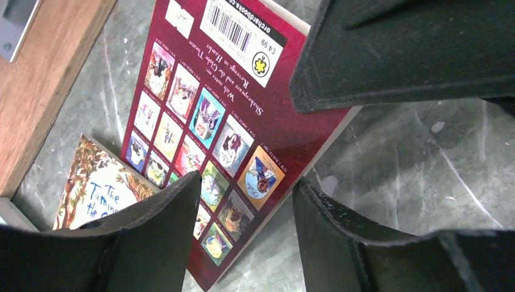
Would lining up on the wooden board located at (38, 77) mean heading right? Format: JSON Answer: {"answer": false}
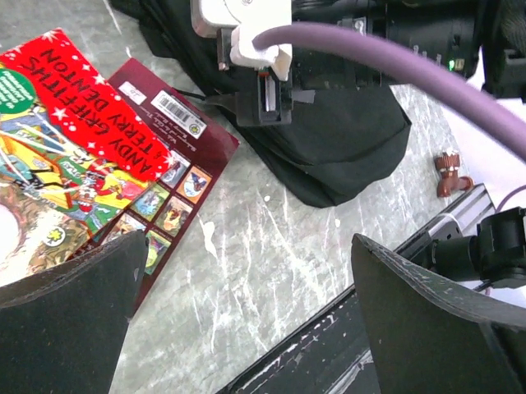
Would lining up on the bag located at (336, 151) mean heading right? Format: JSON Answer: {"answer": true}
